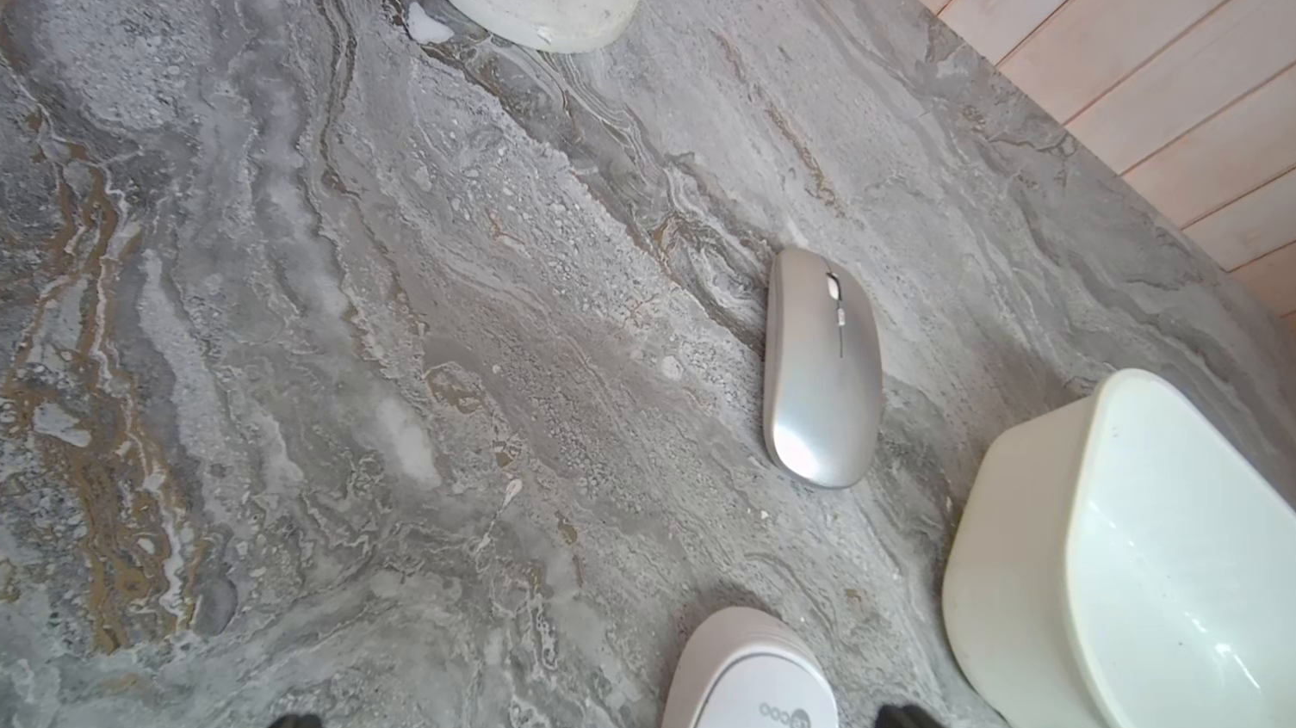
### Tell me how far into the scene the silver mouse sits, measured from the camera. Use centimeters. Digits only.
24.7

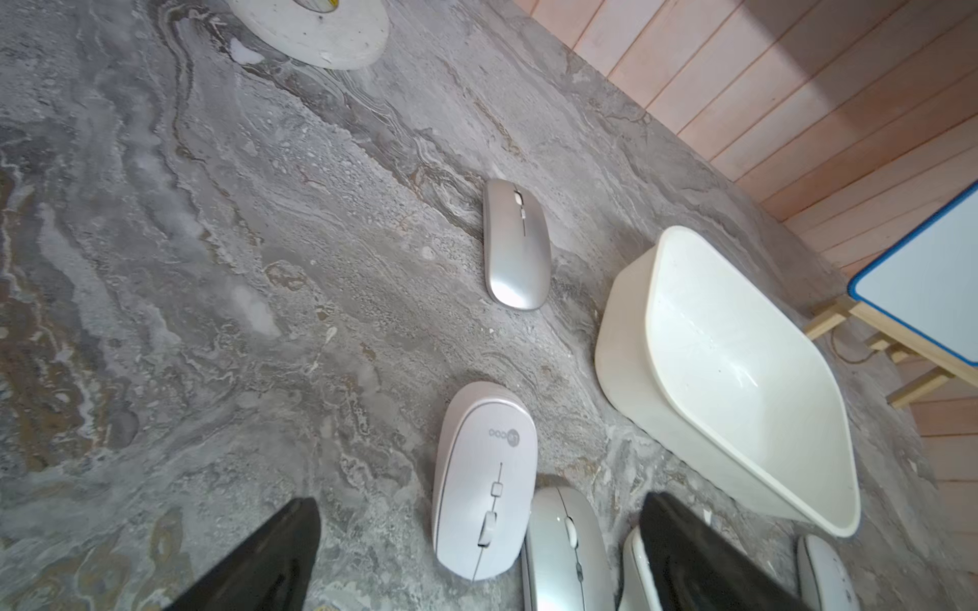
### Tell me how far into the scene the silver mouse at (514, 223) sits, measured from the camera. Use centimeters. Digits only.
26.0

